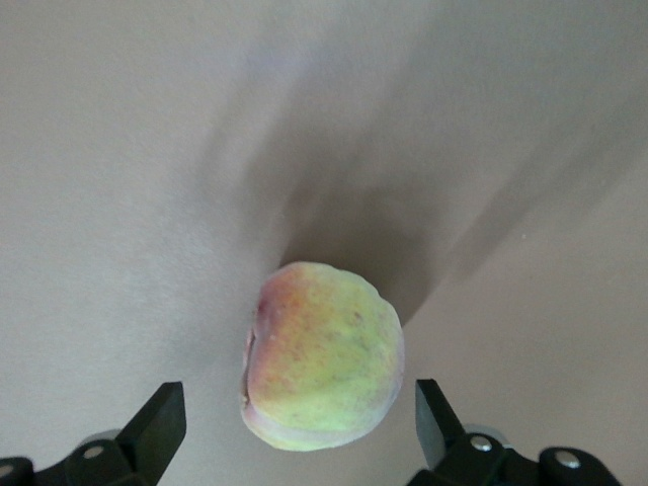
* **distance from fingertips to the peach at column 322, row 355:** 35 millimeters.
